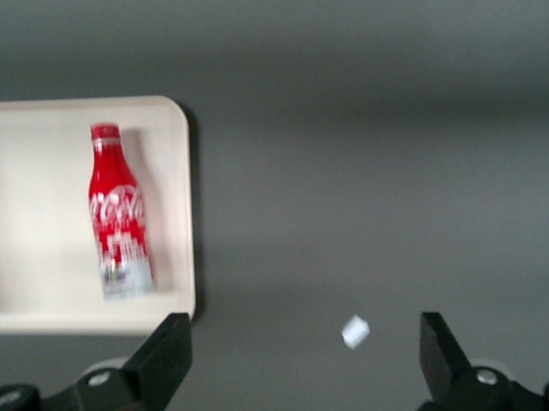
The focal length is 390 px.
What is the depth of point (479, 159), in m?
0.428
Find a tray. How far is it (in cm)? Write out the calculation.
Position in the image: (37, 195)
Edges: (96, 99), (96, 333)
Span in the image = 333 - 99 = 234 px
Real span ≈ 27.7 cm
Depth = focal length × real span / span in the image = 390 × 27.7 / 234 = 46.2 cm
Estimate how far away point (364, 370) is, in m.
0.442
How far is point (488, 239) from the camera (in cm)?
43.0
